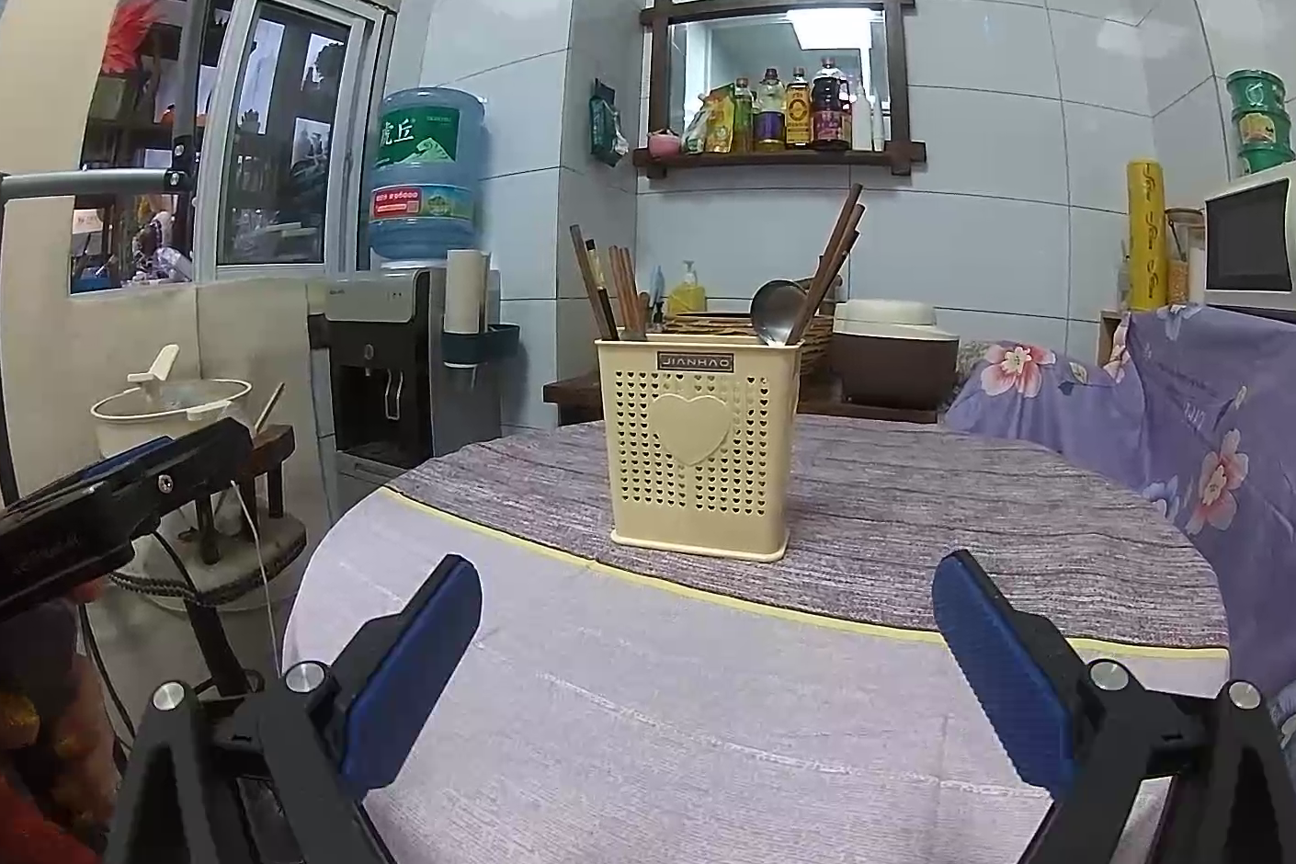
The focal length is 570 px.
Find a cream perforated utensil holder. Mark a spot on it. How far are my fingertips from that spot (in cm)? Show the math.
Where the fingertips would meet: at (711, 552), depth ≈ 12.9 cm
Cream perforated utensil holder: at (697, 411), depth ≈ 38.2 cm
Forward = object depth − fingertip depth = 38.2 − 12.9 = 25.3 cm
Right of the fingertips ≈ -0.8 cm
Down from the fingertips ≈ -2.6 cm
Total distance = √(forward² + right² + down²) = √(25.3² + (-0.8)² + (-2.6)²) = 25.4 cm
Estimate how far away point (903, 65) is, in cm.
122.3
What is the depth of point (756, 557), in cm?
39.3
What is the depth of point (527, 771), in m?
0.187
